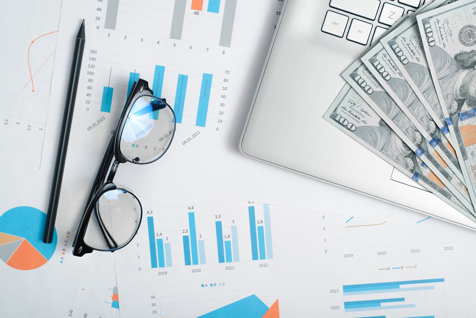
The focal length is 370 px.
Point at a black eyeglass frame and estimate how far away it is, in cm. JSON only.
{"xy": [103, 168], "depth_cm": 28.7}
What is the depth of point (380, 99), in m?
0.27
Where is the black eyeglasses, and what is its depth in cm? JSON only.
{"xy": [124, 147], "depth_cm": 28.0}
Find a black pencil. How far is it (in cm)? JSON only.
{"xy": [64, 135], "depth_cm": 29.4}
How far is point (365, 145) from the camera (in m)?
0.27
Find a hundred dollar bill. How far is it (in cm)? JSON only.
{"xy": [410, 104], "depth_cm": 26.8}
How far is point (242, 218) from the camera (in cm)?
29.9
